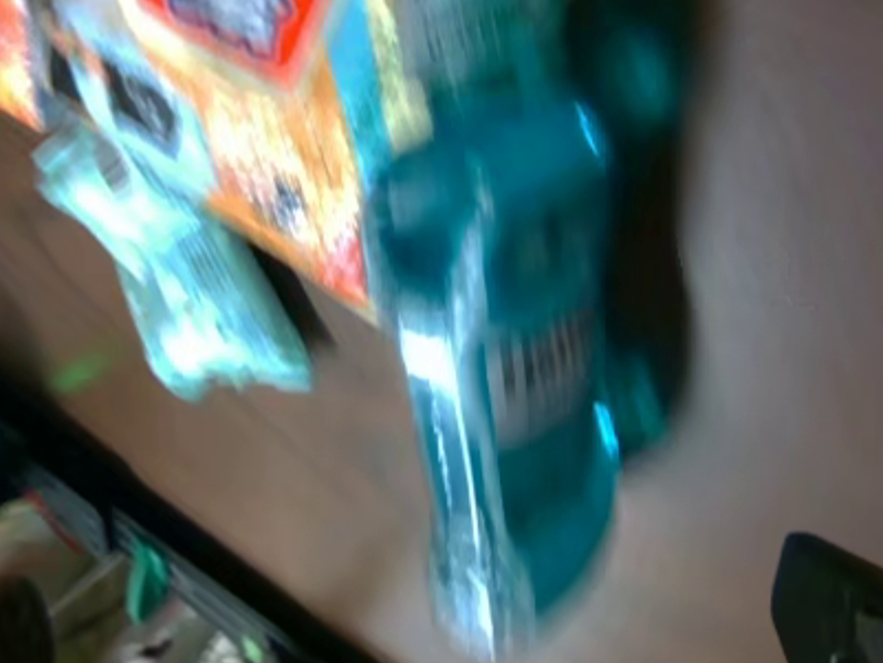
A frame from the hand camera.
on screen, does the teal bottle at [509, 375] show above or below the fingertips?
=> above
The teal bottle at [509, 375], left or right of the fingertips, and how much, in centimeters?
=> 2.7 centimeters right
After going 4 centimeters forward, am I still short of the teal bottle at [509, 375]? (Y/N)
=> Y
